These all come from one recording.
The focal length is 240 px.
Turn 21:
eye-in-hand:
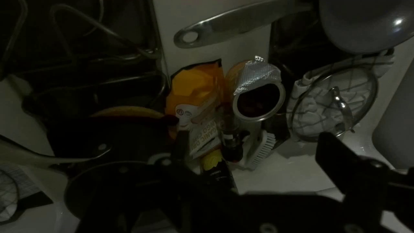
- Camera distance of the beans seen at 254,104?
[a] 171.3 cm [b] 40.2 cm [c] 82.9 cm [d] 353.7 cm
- b
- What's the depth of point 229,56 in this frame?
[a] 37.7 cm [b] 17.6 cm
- a
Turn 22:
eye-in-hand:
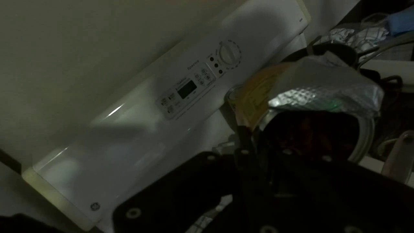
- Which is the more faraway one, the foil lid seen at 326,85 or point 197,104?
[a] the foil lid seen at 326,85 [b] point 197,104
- b
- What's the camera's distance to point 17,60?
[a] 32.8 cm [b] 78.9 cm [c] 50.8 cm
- c
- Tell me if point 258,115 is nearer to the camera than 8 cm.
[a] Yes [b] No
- b
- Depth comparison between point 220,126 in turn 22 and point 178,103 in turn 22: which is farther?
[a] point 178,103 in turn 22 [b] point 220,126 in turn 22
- b
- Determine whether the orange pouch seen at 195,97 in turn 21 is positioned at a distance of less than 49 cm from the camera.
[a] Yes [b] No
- a
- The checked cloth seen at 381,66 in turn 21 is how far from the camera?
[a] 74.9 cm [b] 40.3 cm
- b
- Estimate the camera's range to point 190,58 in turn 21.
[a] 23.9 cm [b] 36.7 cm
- b
